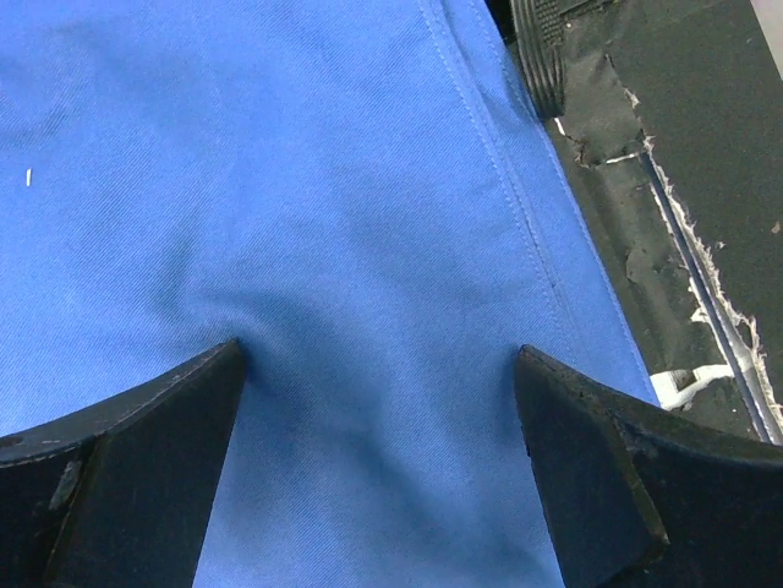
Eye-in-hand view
So is the cloth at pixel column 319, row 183 left of the fingers, or right of them?
Left
What's the range from the camera to the cloth? A rough figure will do. Say it as you would aloud.
Six inches
